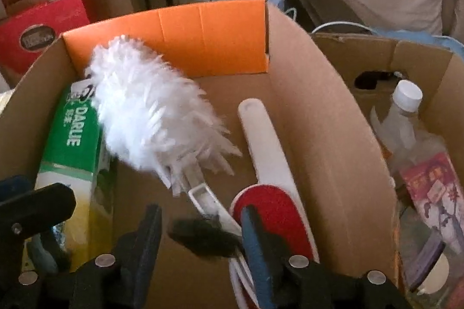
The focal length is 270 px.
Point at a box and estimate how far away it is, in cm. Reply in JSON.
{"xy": [17, 41], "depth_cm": 55.5}
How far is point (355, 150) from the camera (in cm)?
13.6
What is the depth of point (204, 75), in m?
0.303
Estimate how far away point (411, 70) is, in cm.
26.7
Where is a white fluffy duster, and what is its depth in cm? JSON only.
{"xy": [158, 122], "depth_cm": 15.6}
